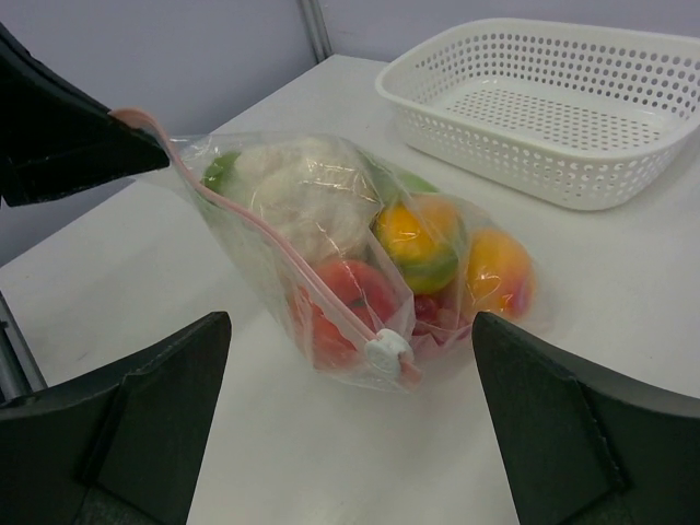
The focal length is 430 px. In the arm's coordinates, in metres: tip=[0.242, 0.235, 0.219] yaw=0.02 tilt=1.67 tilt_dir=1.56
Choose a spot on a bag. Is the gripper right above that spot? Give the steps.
Bag: at (336, 208)
Going straight down, the gripper lands at: (421, 506)
Gap right in the picture ≈ -0.018 m
Gap up in the picture ≈ 0.118 m
Picture right, in the arm's axes = (cos(yaw), sin(yaw)) = (cos(0.02), sin(0.02)) = (1.000, 0.020)
Picture up, in the arm's axes = (-sin(yaw), cos(yaw)) = (-0.020, 1.000)
Move = gap right × picture right + gap up × picture up = -0.018 × (1.000, 0.020) + 0.118 × (-0.020, 1.000) = (-0.020, 0.118) m
New position = tip + move = (0.242, 0.235) + (-0.020, 0.118) = (0.222, 0.353) m
Length of the move = √((-0.020)² + 0.118²) = 0.120 m
Lined up (within 0.02 m)? 0.120 ≥ 0.02, so no
